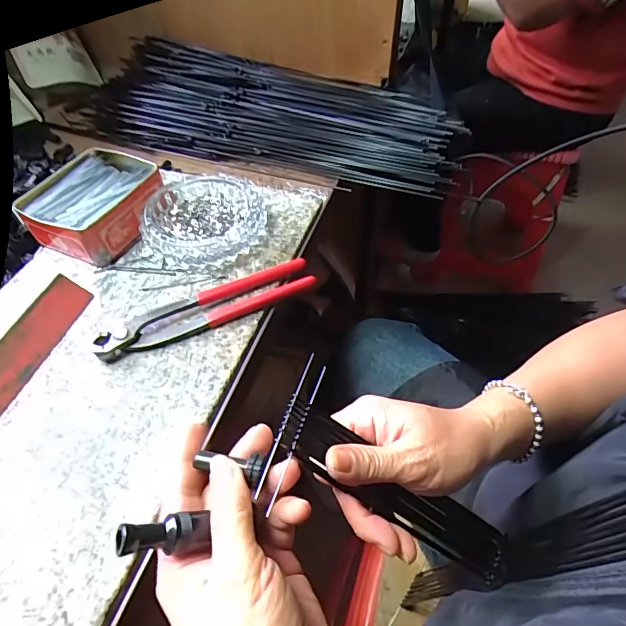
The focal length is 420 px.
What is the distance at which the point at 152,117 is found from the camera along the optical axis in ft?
2.076

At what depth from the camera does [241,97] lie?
2.079 feet

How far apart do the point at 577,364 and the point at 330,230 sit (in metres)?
0.984

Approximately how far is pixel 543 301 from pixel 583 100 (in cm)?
62.7

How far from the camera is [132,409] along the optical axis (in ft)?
1.087

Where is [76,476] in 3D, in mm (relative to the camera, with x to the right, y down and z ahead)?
(-167, 116, 300)

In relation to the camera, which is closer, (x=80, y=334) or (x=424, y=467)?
(x=424, y=467)

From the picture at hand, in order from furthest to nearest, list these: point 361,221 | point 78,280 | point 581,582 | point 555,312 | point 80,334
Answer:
point 555,312
point 361,221
point 78,280
point 80,334
point 581,582

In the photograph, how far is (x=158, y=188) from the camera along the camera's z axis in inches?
18.24

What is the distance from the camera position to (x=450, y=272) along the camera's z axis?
1.482 m

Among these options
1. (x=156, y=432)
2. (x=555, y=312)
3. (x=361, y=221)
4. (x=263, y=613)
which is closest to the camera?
(x=263, y=613)

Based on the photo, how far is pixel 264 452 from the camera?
0.230m

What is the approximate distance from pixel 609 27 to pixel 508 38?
227 mm

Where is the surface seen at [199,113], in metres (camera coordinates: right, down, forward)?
(-0.166, -0.293, 0.622)

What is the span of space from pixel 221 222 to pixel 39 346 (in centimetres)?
20.6

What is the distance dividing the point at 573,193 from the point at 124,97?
1.916 meters

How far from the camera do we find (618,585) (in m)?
0.200

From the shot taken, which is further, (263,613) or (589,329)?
(589,329)

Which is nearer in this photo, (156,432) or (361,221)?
(156,432)

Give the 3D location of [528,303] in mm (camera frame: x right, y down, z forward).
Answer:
(697, -31, 1371)

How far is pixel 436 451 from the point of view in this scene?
0.783 feet

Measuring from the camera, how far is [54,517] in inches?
11.17

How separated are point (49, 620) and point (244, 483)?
0.518 feet
